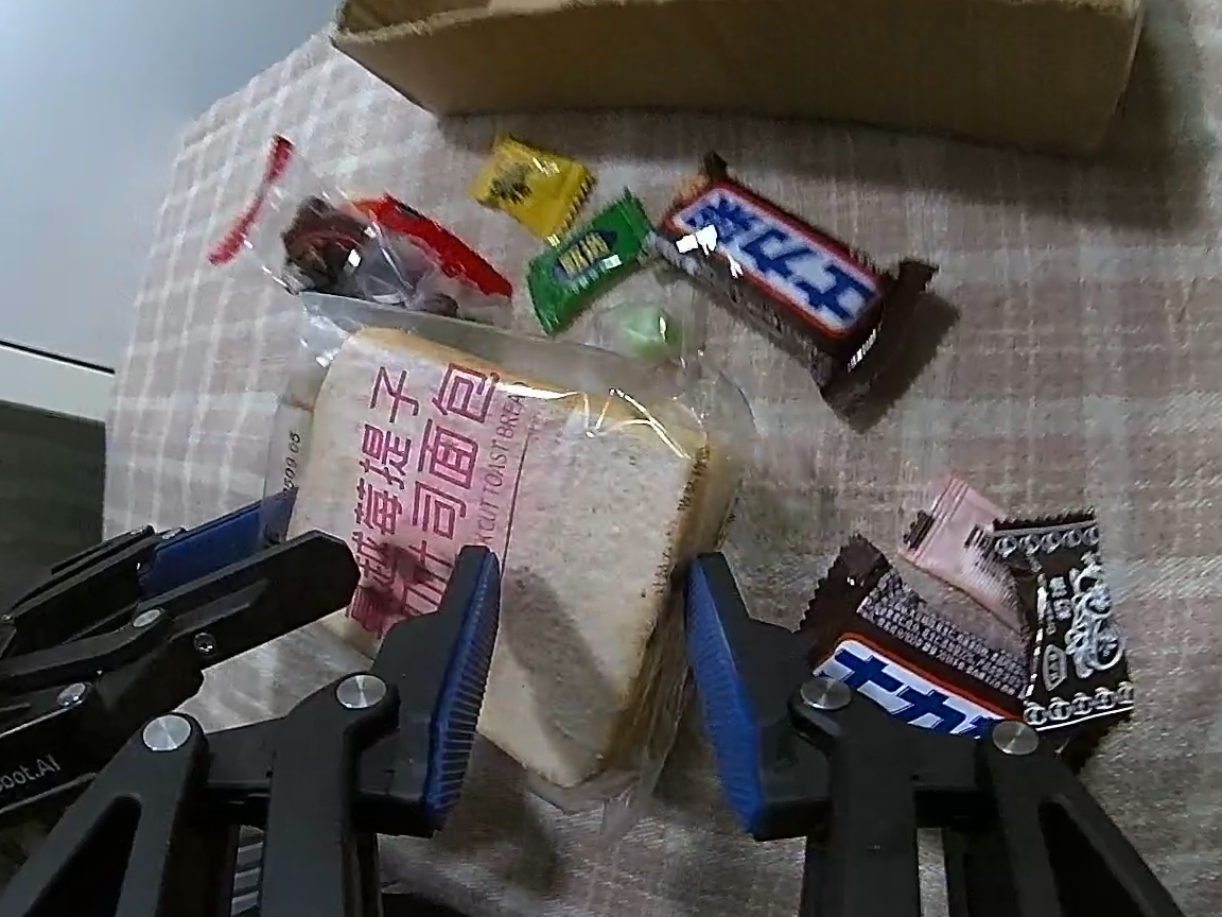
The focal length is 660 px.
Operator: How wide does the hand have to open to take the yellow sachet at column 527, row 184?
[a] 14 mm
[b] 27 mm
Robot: [b]
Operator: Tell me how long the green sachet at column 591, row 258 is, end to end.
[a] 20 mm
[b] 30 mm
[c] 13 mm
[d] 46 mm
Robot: [d]
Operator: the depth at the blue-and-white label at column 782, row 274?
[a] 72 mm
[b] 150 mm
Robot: [b]
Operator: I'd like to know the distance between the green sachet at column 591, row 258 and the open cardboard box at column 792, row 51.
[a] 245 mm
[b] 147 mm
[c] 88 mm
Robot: [c]
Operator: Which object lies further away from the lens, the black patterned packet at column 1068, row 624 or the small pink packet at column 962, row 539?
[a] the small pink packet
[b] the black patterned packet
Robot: [a]
